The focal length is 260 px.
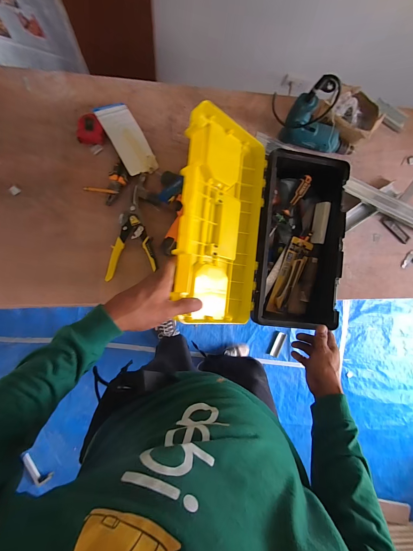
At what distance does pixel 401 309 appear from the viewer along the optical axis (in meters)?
1.531

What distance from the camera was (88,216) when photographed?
637mm

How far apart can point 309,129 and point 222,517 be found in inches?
30.63

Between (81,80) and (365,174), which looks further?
(365,174)

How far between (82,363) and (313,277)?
54.8 centimetres

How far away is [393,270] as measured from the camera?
0.772 metres

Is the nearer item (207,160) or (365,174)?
(207,160)

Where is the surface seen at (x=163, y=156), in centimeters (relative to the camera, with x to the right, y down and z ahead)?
(-11.7, -32.0, 69.2)

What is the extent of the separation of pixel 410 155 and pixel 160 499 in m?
1.053

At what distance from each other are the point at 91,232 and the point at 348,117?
755mm

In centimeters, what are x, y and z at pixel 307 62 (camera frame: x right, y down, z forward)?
(68.1, -143.5, 172.7)

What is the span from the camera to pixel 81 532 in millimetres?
168

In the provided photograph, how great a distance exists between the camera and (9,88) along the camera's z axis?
2.052ft

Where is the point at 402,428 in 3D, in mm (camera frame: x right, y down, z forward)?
(1110, 868, 1450)

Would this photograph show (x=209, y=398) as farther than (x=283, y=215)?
No

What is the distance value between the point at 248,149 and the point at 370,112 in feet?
1.300

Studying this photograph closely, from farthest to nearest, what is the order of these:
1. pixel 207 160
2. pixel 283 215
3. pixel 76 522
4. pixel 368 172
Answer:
pixel 368 172, pixel 283 215, pixel 207 160, pixel 76 522

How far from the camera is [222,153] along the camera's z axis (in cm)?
53.3

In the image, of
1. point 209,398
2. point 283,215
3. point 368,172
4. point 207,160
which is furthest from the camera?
point 368,172

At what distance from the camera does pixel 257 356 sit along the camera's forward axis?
1.408 metres

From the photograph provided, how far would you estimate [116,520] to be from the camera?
17.9cm

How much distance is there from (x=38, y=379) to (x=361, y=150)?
3.119 ft

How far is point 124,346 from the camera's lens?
4.314 feet
